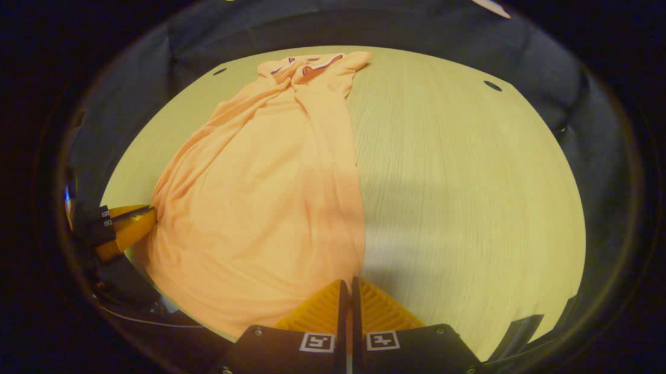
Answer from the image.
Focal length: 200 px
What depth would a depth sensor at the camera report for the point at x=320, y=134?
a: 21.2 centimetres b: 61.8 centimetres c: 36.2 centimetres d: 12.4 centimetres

a

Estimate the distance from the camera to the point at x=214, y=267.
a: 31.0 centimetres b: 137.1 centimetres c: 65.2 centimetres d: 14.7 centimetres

d

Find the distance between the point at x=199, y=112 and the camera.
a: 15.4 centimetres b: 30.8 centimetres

b

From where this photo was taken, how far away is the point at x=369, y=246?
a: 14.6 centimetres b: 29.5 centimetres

a

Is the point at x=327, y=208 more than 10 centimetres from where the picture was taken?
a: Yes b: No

a

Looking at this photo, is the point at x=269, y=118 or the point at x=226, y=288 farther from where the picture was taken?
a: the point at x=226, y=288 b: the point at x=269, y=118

b

